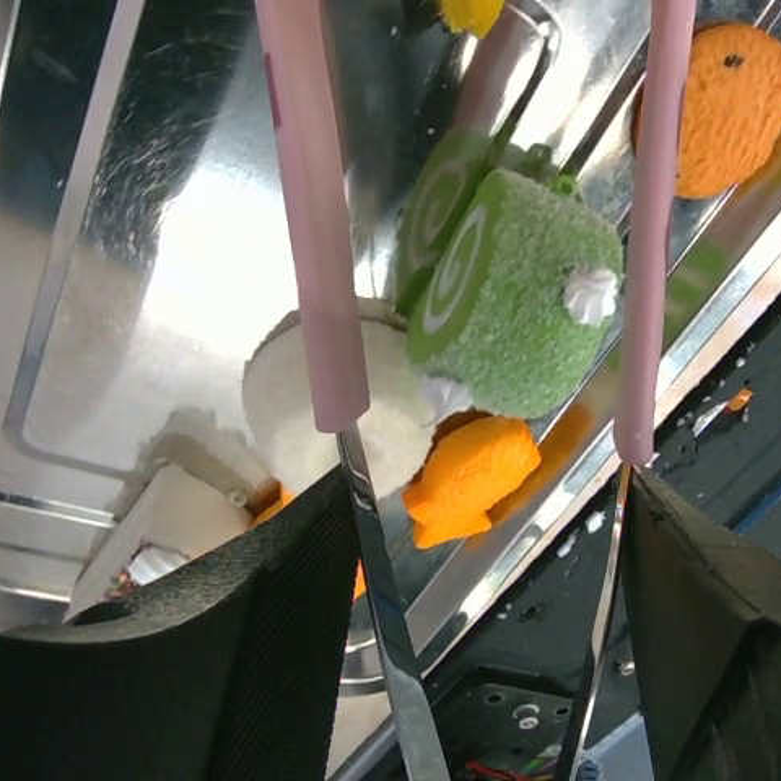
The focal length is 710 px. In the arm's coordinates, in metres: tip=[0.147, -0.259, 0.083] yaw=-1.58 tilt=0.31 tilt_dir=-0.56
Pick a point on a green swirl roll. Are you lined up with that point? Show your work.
Green swirl roll: pixel (513, 285)
Where the gripper would land: (471, 407)
Gap right in the picture ≈ 0.010 m
Gap up in the picture ≈ 0.031 m
Picture right, in the arm's axes = (cos(yaw), sin(yaw)) = (cos(-1.58), sin(-1.58)) = (-0.009, -1.000)
Picture up, in the arm's axes = (-sin(yaw), cos(yaw)) = (1.000, -0.009)
Move = gap right × picture right + gap up × picture up = 0.010 × (-0.009, -1.000) + 0.031 × (1.000, -0.009) = (0.031, -0.010) m
Target = tip + move = (0.147, -0.259) + (0.031, -0.010) = (0.178, -0.269) m
Length of the move = √(0.031² + (-0.010)²) = 0.033 m
Lined up (within 0.02 m)? 0.033 ≥ 0.02, so no
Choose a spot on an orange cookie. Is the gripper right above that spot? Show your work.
Orange cookie: pixel (737, 106)
Where the gripper would land: (471, 407)
Gap right in the picture ≈ 0.073 m
Gap up in the picture ≈ 0.060 m
Picture right, in the arm's axes = (cos(yaw), sin(yaw)) = (cos(-1.58), sin(-1.58)) = (-0.009, -1.000)
Picture up, in the arm's axes = (-sin(yaw), cos(yaw)) = (1.000, -0.009)
Move = gap right × picture right + gap up × picture up = 0.073 × (-0.009, -1.000) + 0.060 × (1.000, -0.009) = (0.059, -0.074) m
Target = tip + move = (0.147, -0.259) + (0.059, -0.074) = (0.206, -0.333) m
Length of the move = √(0.059² + (-0.074)²) = 0.095 m
Lined up (within 0.02 m)? 0.095 ≥ 0.02, so no
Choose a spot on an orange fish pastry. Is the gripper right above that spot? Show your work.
Orange fish pastry: pixel (467, 475)
Where the gripper would land: (471, 407)
Gap right in the picture ≈ 0.002 m
Gap up in the picture ≈ -0.047 m
Picture right, in the arm's axes = (cos(yaw), sin(yaw)) = (cos(-1.58), sin(-1.58)) = (-0.009, -1.000)
Picture up, in the arm's axes = (-sin(yaw), cos(yaw)) = (1.000, -0.009)
Move = gap right × picture right + gap up × picture up = 0.002 × (-0.009, -1.000) + (-0.047) × (1.000, -0.009) = (-0.047, -0.002) m
Target = tip + move = (0.147, -0.259) + (-0.047, -0.002) = (0.100, -0.261) m
Length of the move = √((-0.047)² + (-0.002)²) = 0.047 m
Lined up (within 0.02 m)? 0.047 ≥ 0.02, so no
